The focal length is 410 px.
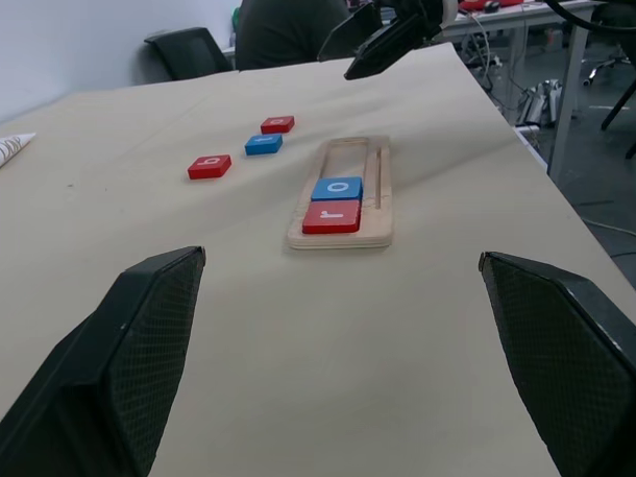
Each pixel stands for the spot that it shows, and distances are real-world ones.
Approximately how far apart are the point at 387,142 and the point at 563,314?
0.314 metres

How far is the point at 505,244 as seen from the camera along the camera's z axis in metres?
0.226

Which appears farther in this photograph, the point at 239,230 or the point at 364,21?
the point at 364,21

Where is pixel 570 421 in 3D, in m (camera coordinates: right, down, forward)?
(0.043, 0.031, 0.069)

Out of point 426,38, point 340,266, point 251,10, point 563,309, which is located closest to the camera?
point 563,309

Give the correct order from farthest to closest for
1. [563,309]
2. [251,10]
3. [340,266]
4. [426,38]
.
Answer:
[251,10] → [426,38] → [340,266] → [563,309]

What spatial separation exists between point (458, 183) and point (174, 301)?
0.250m

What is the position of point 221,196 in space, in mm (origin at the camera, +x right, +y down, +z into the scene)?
(-77, -33, 328)

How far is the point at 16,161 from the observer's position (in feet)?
1.674

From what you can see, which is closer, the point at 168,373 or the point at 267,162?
the point at 168,373

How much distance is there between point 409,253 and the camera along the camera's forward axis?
0.233 m

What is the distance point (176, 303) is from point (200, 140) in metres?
0.412

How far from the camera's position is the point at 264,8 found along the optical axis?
93.0cm

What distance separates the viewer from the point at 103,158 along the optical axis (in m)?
0.462

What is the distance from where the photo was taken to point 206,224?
0.960 feet

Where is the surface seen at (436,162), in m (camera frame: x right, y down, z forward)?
(0.093, -0.060, 0.323)

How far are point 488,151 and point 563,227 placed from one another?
0.112m

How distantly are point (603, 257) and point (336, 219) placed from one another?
14.3 cm

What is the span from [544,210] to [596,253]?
0.145ft

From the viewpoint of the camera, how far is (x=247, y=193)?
327 millimetres

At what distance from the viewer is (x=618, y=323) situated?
0.214ft

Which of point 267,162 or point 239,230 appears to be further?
point 267,162

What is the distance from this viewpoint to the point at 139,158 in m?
0.443
